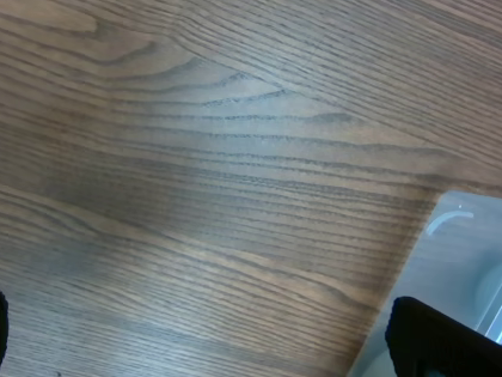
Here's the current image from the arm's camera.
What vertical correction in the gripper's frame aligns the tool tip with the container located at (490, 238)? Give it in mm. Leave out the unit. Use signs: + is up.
-109

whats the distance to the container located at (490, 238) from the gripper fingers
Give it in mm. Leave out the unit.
312

